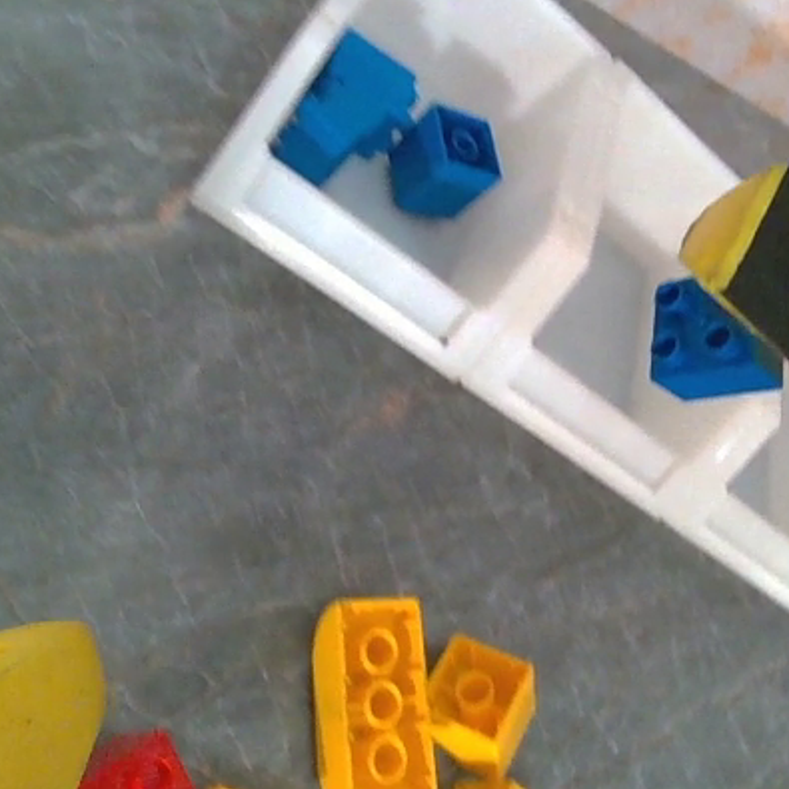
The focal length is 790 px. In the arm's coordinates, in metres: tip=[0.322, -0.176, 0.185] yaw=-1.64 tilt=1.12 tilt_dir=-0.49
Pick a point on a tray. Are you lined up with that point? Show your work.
Tray: at (440, 316)
Spot straight below the gripper: (77, 737)
Offset right in the picture ≈ 0.087 m
Offset up in the picture ≈ 0.148 m
Picture right, in the arm's axes = (cos(yaw), sin(yaw)) = (cos(-1.64), sin(-1.64)) = (-0.069, -0.998)
Picture up, in the arm's axes = (-sin(yaw), cos(yaw)) = (0.998, -0.069)
Move = offset right × picture right + offset up × picture up = 0.087 × (-0.069, -0.998) + 0.148 × (0.998, -0.069) = (0.142, -0.097) m
New position = tip + move = (0.322, -0.176) + (0.142, -0.097) = (0.464, -0.273) m
Length of the move = √(0.142² + (-0.097)²) = 0.172 m
Lined up (within 0.02 m)? 0.172 ≥ 0.02, so no
